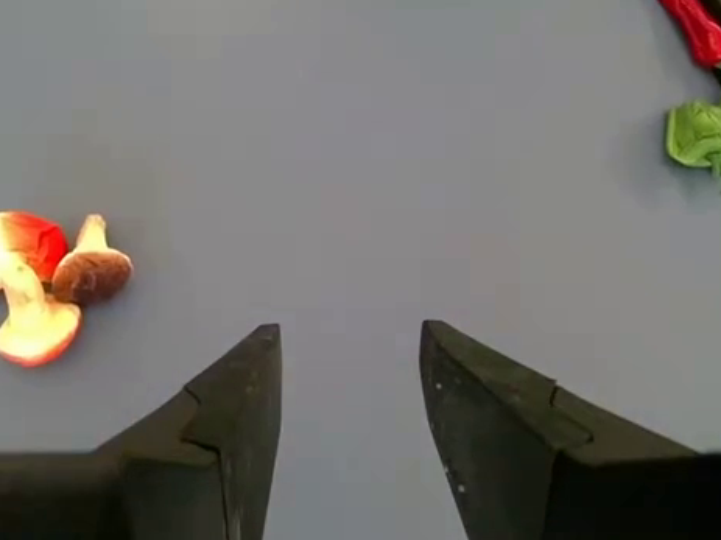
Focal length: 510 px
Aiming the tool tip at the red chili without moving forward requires 209 mm to the right and 70 mm up.
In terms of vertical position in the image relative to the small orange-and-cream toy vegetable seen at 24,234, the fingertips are further down.
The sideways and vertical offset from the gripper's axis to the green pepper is 181 mm to the right and 34 mm up.
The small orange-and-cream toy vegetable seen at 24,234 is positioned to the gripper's left.
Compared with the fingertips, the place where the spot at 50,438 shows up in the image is lower.
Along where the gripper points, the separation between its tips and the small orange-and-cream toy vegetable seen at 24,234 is 71 mm.
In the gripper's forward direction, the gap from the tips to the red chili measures 191 mm.
